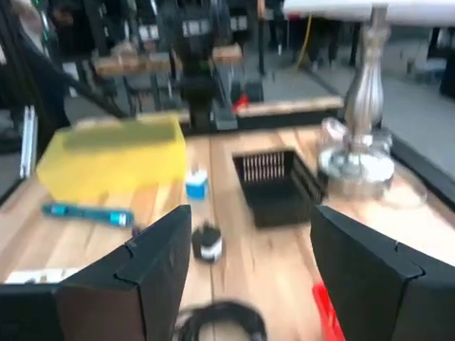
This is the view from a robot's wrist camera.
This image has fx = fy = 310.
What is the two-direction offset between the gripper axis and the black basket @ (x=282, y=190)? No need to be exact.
Right by 83 millimetres, down by 166 millimetres

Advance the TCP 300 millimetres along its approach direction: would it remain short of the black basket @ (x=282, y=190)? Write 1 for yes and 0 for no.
1

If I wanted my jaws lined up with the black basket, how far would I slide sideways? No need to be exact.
Right by 83 millimetres

